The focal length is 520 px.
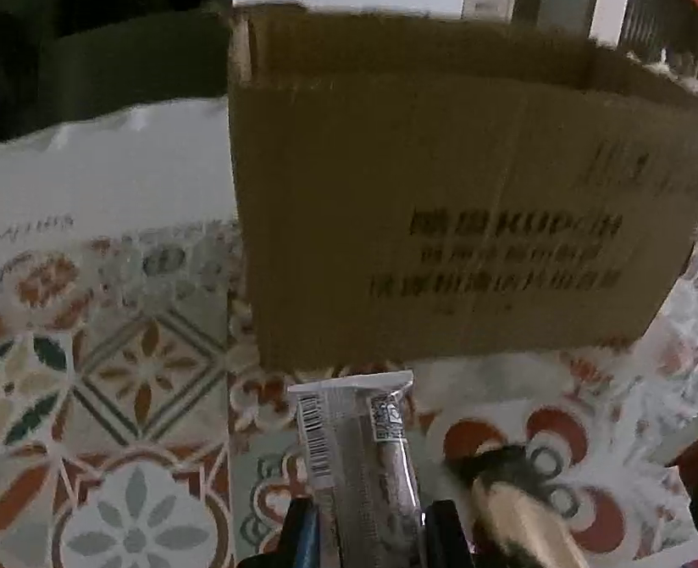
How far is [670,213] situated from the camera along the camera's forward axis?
0.215 m

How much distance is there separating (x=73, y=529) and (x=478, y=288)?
215mm

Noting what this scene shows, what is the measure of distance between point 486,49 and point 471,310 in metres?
0.172

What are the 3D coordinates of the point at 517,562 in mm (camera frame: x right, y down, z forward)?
(66, 105, 172)

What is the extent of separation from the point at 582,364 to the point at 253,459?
7.25 inches

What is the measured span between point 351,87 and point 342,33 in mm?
140

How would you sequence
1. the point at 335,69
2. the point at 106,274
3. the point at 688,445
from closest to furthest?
the point at 688,445 < the point at 335,69 < the point at 106,274

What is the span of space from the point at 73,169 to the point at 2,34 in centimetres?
114.6

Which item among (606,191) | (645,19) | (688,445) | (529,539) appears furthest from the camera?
(645,19)

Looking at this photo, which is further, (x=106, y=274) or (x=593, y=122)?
(x=106, y=274)

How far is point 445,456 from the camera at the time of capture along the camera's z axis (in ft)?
0.733

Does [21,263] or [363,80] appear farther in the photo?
[21,263]

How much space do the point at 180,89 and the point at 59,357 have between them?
44.0cm

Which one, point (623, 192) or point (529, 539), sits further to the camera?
point (623, 192)

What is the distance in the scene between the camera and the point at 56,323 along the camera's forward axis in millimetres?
290

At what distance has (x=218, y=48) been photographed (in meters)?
0.595

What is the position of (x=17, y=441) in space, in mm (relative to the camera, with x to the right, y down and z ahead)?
(-175, 73, 223)

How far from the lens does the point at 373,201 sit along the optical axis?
19.8 centimetres

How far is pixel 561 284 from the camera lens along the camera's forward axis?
0.241m

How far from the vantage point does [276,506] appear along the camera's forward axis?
0.203m

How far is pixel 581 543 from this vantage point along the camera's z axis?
0.187 m

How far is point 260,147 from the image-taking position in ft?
0.580

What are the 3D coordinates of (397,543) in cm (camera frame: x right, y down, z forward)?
(1.0, 5.6, 10.3)
